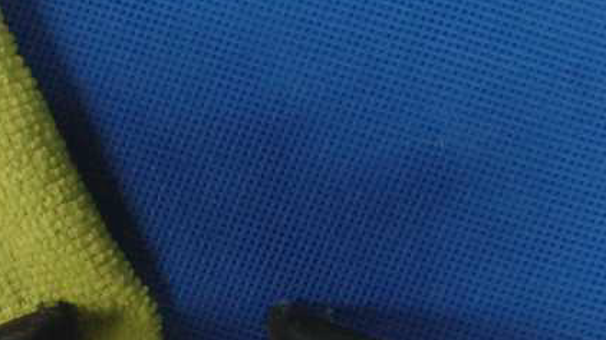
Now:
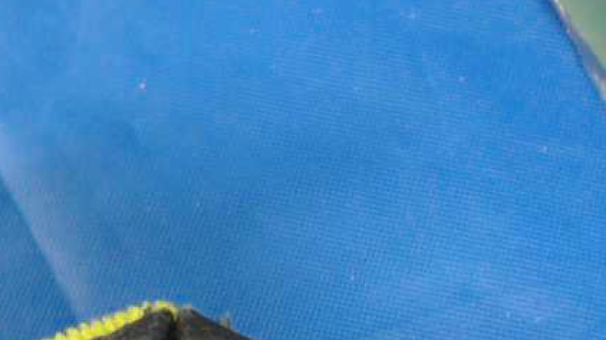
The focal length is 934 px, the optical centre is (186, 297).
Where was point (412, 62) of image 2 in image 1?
out of view
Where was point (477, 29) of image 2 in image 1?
out of view
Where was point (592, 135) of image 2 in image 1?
out of view
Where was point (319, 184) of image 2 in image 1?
out of view
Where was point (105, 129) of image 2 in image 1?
out of view
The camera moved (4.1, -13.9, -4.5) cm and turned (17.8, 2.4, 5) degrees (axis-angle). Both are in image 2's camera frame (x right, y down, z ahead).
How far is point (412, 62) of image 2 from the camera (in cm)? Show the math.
In image 1: out of view, so can't triangulate
Estimated depth: about 28.3 cm
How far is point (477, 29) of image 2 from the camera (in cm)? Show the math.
In image 1: out of view, so can't triangulate
Estimated depth: about 28.6 cm
